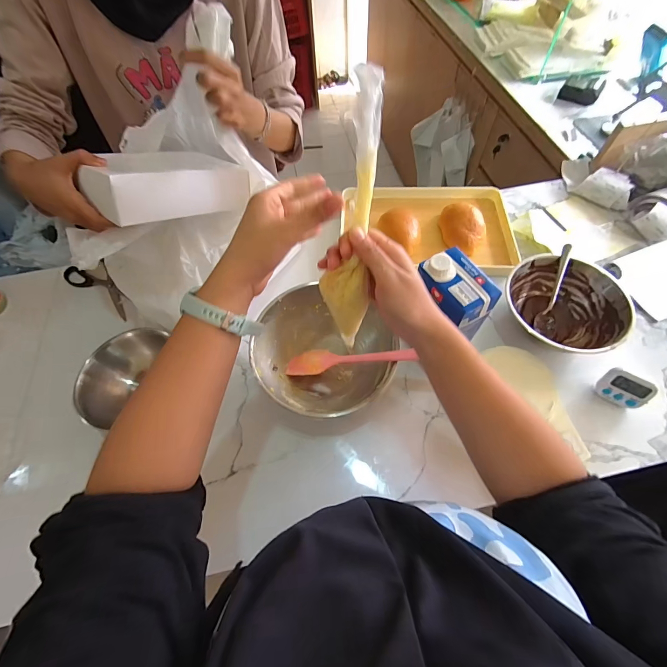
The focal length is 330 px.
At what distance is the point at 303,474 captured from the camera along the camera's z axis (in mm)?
498

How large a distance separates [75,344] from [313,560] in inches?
24.30

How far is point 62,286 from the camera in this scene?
66.9 centimetres

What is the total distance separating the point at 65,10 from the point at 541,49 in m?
1.154

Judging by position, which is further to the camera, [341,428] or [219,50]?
[341,428]

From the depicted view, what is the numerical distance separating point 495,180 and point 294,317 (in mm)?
952

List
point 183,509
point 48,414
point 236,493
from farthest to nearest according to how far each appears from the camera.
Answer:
point 48,414, point 236,493, point 183,509

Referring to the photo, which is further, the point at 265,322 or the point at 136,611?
the point at 265,322

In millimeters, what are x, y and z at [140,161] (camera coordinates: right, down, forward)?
(-284, -254, 491)

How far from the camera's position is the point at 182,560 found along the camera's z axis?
24.4 cm

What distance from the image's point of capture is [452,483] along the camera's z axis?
47.2 cm

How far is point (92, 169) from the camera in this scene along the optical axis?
39.5 cm

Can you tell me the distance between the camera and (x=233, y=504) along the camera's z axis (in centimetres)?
47.4

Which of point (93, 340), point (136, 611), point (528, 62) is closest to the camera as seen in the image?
point (136, 611)

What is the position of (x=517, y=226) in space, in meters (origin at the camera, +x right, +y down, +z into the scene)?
(0.393, -0.230, 0.709)

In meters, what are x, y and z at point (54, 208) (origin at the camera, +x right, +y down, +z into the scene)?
(-0.339, -0.152, 0.408)

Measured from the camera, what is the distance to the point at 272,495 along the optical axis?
0.484m

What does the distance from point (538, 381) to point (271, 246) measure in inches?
17.48

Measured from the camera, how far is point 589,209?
0.727 m

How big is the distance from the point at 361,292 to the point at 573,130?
36.20 inches

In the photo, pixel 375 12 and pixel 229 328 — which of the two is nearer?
pixel 229 328

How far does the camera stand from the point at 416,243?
2.201 feet

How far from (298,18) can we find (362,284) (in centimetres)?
256.8
